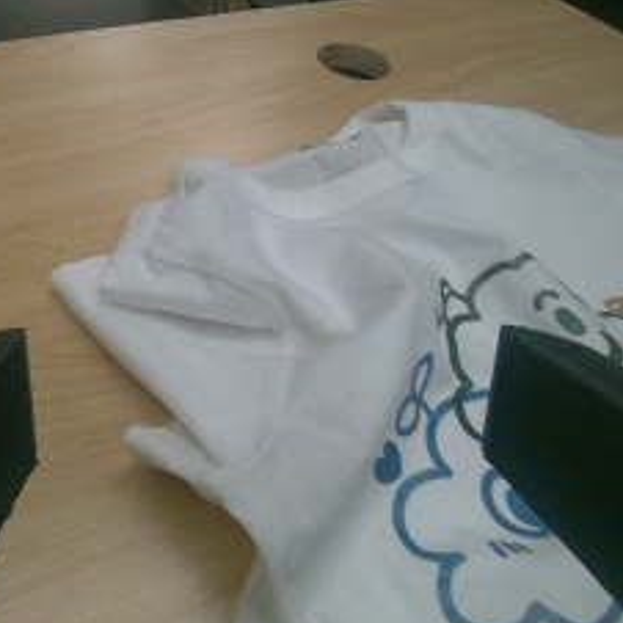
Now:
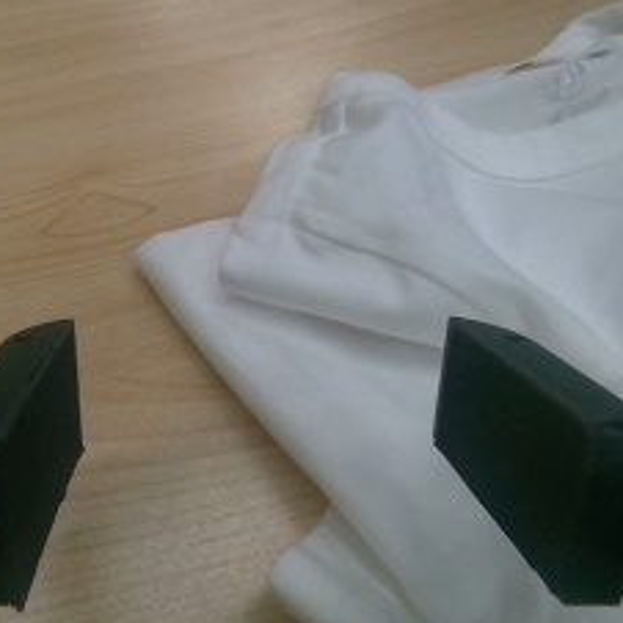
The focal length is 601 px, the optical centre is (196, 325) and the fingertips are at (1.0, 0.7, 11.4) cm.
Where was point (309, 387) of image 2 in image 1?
[162, 353]
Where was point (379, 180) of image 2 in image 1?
[195, 226]
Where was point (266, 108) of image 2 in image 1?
[140, 182]
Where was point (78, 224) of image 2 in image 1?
[11, 262]
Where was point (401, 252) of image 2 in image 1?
[208, 268]
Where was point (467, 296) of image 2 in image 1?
[248, 291]
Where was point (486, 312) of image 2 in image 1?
[259, 300]
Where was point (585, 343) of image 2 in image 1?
[318, 313]
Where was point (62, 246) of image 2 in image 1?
[0, 276]
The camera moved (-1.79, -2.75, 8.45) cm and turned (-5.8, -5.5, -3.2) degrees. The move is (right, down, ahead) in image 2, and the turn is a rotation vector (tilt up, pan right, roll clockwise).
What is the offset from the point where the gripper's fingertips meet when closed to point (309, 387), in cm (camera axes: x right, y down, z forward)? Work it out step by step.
In image 1: (162, 353)
Lens distortion: small
With the camera's turn undone = (162, 353) rotated by (5.8, 5.5, 3.2) degrees = (220, 292)
Disparity in y = 292 - 387 = -95 px
Pixels from centre = 292 - 325 = -33 px
Depth = (focal length · move down - pixels from centre · move ahead) / disparity = (601 · (-2.75) - (-33) · 8.45) / (-95) = (-1652.75 - (-278.85)) / (-95) = -1373.9 / (-95) = 14.5 cm
Right of the camera = (x - centre x) · depth / focal length = (309 - 196) · 14.5 / 601 = 2.7 cm
Down from the camera = (y - centre y) · depth / focal length = (387 - 325) · 14.5 / 601 = 1.5 cm
From the fingertips = (right, down, depth) - fingertips = (2.7, 1.5, 14.5) - (1.0, 0.7, 11.4) = (1.7, 0.8, 3.1) cm
Is that point where the fingertips would close? no
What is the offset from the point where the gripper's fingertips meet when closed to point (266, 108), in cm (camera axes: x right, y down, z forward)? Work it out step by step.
In image 1: (140, 182)
Lens distortion: small
With the camera's turn undone = (140, 182) rotated by (5.8, 5.5, 3.2) degrees = (207, 115)
Disparity in x = 207 - 266 = -59 px
Pixels from centre = 207 - 196 = 11 px
Depth = (focal length · move right - pixels from centre · move ahead) / disparity = (601 · (-1.79) - 11 · 8.45) / (-59) = (-1075.79 - 92.95) / (-59) = -1168.74 / (-59) = 19.8 cm
Right of the camera = (x - centre x) · depth / focal length = (266 - 196) · 19.8 / 601 = 2.3 cm
Down from the camera = (y - centre y) · depth / focal length = (108 - 325) · 19.8 / 601 = -7.1 cm
From the fingertips = (right, down, depth) - fingertips = (2.3, -7.1, 19.8) - (1.0, 0.7, 11.4) = (1.3, -7.8, 8.4) cm
Is that point where the fingertips would close? no
